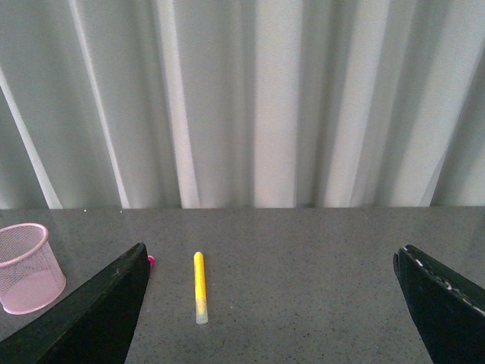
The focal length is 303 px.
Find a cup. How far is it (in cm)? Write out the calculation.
Position in the image: (28, 267)
Endpoints: (33, 223), (33, 312)
Apparent size = 312 − 223 = 89 px
Real size ≈ 12.5 cm
Depth = focal length × real size / apparent size = 303 × 12.5 / 89 = 42.6 cm
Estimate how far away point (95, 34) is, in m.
0.495
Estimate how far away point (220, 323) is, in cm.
40.5
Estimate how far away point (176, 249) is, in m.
0.539
